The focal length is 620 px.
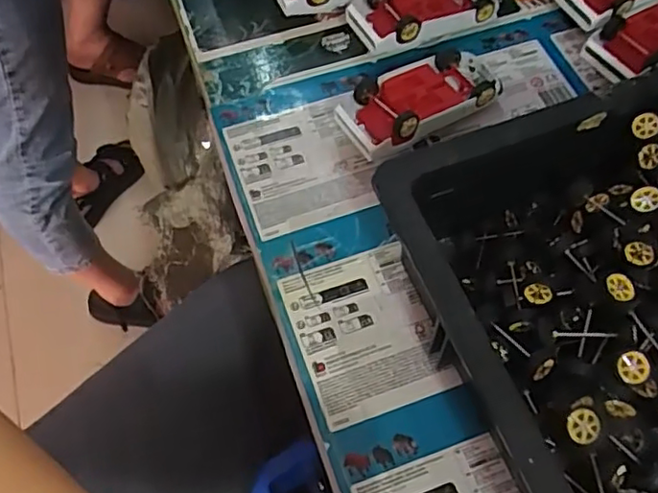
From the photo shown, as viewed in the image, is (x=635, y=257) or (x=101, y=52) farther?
(x=101, y=52)

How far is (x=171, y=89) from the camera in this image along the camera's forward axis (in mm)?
1050

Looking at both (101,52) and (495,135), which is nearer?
(495,135)

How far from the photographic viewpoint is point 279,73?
1.689ft

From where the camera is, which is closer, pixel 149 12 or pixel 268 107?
pixel 268 107

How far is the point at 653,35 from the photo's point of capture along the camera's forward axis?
1.620 ft

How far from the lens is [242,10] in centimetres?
54.5

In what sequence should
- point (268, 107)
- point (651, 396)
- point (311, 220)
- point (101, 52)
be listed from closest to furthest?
point (651, 396) < point (311, 220) < point (268, 107) < point (101, 52)

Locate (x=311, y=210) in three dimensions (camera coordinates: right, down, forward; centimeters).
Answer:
(-1.3, -2.6, 45.1)

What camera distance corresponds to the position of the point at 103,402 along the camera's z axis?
20.71 inches

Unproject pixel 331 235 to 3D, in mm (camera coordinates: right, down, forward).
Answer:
(2, -8, 441)

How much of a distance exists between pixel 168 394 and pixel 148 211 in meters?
0.539

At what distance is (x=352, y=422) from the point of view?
0.381 m

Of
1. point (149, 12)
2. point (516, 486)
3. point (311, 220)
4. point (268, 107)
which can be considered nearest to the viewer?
point (516, 486)

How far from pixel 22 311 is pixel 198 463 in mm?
882

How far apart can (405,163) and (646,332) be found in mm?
159

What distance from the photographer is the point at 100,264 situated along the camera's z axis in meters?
1.044

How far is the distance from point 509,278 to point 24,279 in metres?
1.096

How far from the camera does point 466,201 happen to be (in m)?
0.396

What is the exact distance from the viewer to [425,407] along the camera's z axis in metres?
0.384

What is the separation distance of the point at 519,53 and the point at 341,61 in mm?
150

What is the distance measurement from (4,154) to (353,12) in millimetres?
486

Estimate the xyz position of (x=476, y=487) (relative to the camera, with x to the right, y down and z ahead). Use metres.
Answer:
(0.086, 0.140, 0.361)
